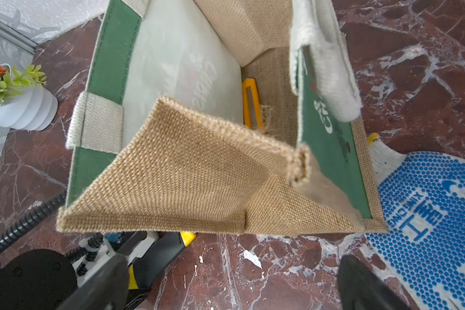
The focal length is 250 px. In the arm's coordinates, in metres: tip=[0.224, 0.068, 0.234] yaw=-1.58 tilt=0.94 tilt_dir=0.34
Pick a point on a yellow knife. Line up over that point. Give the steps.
Yellow knife: pixel (251, 109)
Spot straight below the gripper: (315, 247)
Gap right in the picture ≈ -0.069 m
Gap up in the picture ≈ 0.172 m
Picture right, in the arm's axes = (cos(yaw), sin(yaw)) = (cos(-1.58), sin(-1.58)) = (-0.009, -1.000)
Picture up, in the arm's axes = (-sin(yaw), cos(yaw)) = (1.000, -0.009)
Move = gap right * picture right + gap up * picture up = -0.069 * (-0.009, -1.000) + 0.172 * (1.000, -0.009) = (0.173, 0.067) m
Goal = tip + move = (0.224, 0.068) + (0.173, 0.067) = (0.397, 0.135) m
Length of the move = sqrt(0.173^2 + 0.067^2) = 0.186 m
Lined up to begin with (within 0.02 m)? 0.186 >= 0.02, so no
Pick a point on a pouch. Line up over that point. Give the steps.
Pouch: pixel (192, 170)
Spot straight below the gripper: (315, 247)
Gap right in the picture ≈ -0.051 m
Gap up in the picture ≈ 0.049 m
Picture right, in the arm's axes = (cos(yaw), sin(yaw)) = (cos(-1.58), sin(-1.58)) = (-0.009, -1.000)
Picture up, in the arm's axes = (-sin(yaw), cos(yaw)) = (1.000, -0.009)
Move = gap right * picture right + gap up * picture up = -0.051 * (-0.009, -1.000) + 0.049 * (1.000, -0.009) = (0.049, 0.051) m
Goal = tip + move = (0.224, 0.068) + (0.049, 0.051) = (0.273, 0.119) m
Length of the move = sqrt(0.049^2 + 0.051^2) = 0.071 m
Lined up to begin with (within 0.02 m)? 0.071 >= 0.02, so no
